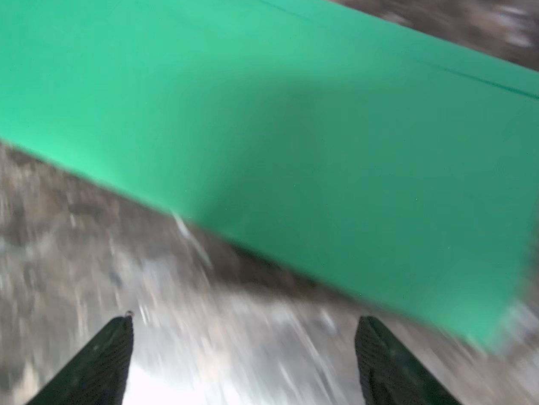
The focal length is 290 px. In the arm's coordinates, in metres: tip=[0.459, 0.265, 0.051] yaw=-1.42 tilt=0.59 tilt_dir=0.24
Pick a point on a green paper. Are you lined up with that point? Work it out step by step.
Green paper: pixel (354, 145)
Going straight down, the gripper lands at: (245, 297)
Offset right in the picture ≈ 0.049 m
Offset up in the picture ≈ 0.064 m
Picture right, in the arm's axes = (cos(yaw), sin(yaw)) = (cos(-1.42), sin(-1.42)) = (0.150, -0.989)
Picture up, in the arm's axes = (-sin(yaw), cos(yaw)) = (0.989, 0.150)
Move = offset right · picture right + offset up · picture up = 0.049 · (0.150, -0.989) + 0.064 · (0.989, 0.150) = (0.071, -0.039) m
Goal = tip + move = (0.459, 0.265) + (0.071, -0.039) = (0.530, 0.226) m
Length of the move = √(0.071² + (-0.039)²) = 0.081 m
Lined up (within 0.02 m)? 0.081 ≥ 0.02, so no
